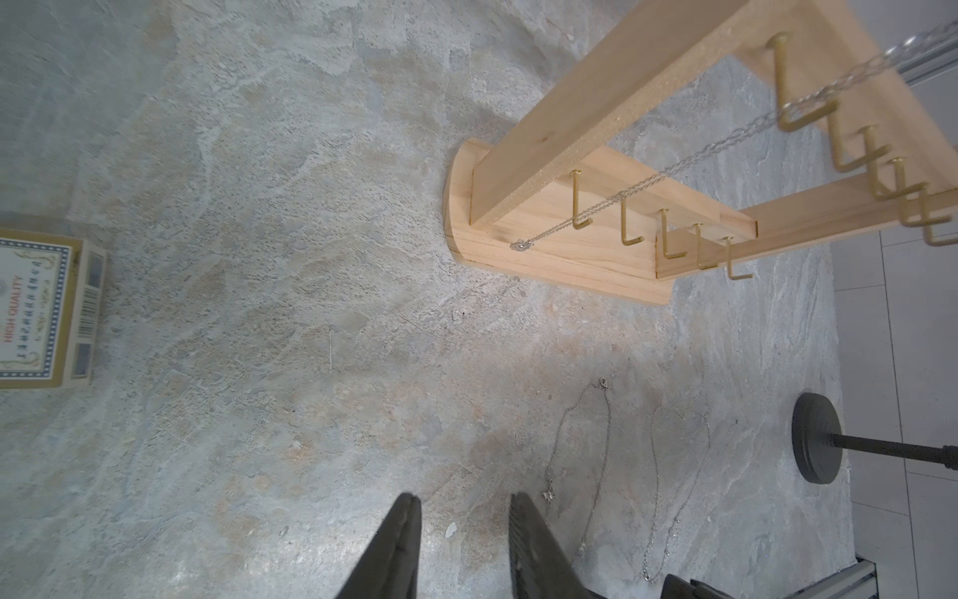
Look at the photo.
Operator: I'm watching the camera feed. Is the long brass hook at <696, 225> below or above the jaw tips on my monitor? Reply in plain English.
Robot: In the camera image, the long brass hook at <696, 225> is above the jaw tips.
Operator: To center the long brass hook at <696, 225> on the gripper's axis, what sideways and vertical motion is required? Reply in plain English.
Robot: The sideways and vertical offset from the gripper's axis to the long brass hook at <696, 225> is 16 centimeters to the right and 3 centimeters up.
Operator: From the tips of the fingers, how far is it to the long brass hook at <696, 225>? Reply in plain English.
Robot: The long brass hook at <696, 225> is located 24 centimeters from the end effector's fingertips.
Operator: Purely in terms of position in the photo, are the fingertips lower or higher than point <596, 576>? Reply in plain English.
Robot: In the photo, the fingertips appear higher than point <596, 576>.
